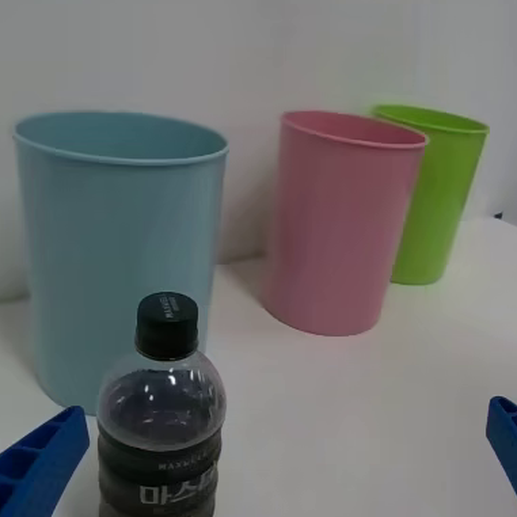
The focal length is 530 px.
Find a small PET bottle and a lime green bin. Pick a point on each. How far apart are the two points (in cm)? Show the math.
Small PET bottle: pixel (159, 467), depth ≈ 26.7 cm
Lime green bin: pixel (432, 190), depth ≈ 68.4 cm
Gap in the image plane ≈ 31.7 cm
Depth gap = 68.4 - 26.7 = 41.7 cm
Straight-line distance = sqrt(gap in the image plane^2 + depth gap^2) = sqrt(31.7^2 + 41.7^2) = 52.4 cm
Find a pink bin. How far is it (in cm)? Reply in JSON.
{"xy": [339, 217], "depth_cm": 54.1}
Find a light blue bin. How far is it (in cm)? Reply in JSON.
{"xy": [117, 244], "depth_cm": 37.1}
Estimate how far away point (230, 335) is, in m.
0.58
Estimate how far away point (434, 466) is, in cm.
42.5
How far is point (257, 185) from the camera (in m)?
0.71
